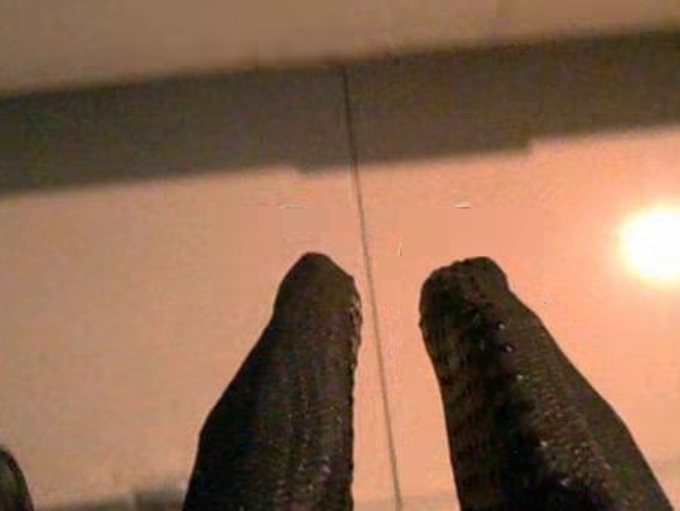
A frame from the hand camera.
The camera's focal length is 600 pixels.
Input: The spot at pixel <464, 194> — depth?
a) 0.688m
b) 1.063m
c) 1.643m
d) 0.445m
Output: a) 0.688m
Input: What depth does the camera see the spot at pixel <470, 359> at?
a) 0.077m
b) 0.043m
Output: a) 0.077m
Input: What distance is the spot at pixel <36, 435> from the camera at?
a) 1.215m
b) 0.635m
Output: b) 0.635m
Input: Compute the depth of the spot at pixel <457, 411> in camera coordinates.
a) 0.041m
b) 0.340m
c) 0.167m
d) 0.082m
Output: d) 0.082m
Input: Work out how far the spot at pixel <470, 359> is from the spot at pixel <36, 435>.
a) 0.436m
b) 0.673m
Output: b) 0.673m
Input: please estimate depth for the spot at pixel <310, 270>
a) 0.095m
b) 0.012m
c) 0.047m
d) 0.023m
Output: a) 0.095m
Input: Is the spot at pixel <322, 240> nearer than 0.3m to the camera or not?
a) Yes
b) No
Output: b) No
